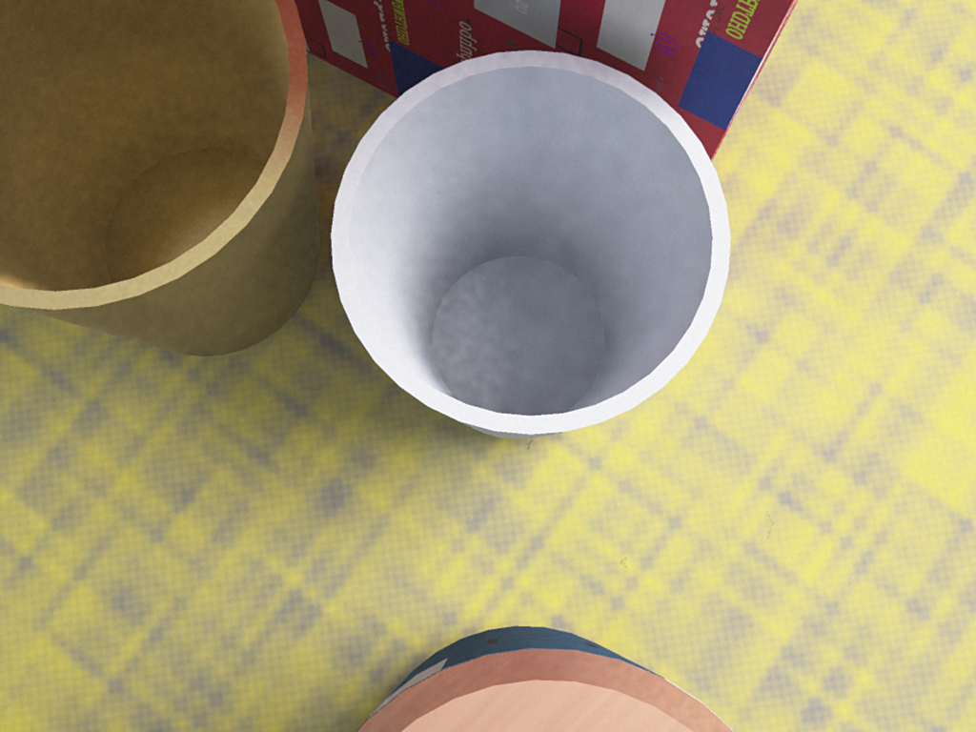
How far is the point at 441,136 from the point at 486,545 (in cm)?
10.3

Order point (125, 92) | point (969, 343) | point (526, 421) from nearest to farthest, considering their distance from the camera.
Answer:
point (526, 421)
point (125, 92)
point (969, 343)

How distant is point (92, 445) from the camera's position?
0.910 ft

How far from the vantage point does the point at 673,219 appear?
21.6cm

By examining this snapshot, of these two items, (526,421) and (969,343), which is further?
(969,343)

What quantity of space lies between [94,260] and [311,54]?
0.250 ft

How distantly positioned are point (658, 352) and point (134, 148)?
0.14 meters

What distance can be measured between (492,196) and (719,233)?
2.62 inches

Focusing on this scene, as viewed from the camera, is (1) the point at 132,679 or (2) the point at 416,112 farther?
(1) the point at 132,679

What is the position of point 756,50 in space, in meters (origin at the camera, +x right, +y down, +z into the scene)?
(0.043, -0.051, 0.187)

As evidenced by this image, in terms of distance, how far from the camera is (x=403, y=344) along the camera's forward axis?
228 mm

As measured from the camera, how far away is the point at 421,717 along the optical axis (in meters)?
0.16

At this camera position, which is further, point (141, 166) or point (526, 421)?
point (141, 166)

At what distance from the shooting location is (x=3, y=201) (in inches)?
9.31

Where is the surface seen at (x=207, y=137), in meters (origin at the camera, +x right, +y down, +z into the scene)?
(-0.069, -0.056, 0.282)

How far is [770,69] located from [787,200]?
0.04m

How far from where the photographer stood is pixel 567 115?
0.22 m

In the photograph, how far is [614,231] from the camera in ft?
0.81

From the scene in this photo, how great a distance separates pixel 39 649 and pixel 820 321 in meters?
0.20

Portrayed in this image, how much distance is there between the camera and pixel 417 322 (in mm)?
259

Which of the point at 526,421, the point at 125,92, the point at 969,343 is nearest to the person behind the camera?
the point at 526,421

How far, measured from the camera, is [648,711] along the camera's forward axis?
0.16 meters

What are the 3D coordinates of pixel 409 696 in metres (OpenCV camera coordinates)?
(-0.011, 0.047, 0.163)
